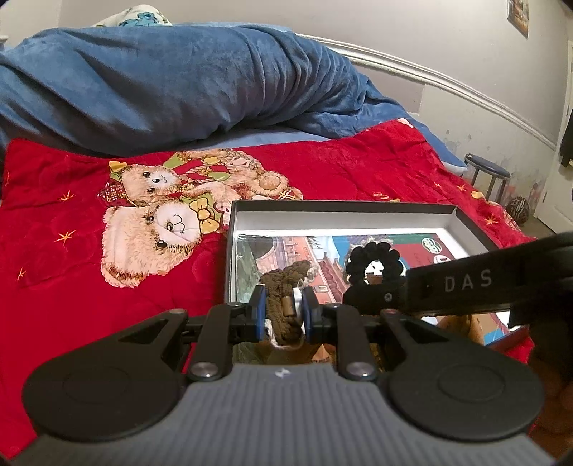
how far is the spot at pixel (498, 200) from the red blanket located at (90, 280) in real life Close to 181.0cm.
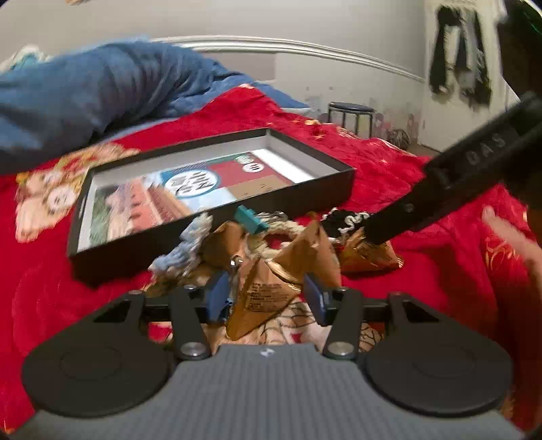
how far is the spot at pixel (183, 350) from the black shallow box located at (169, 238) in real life Close to 15.9cm.
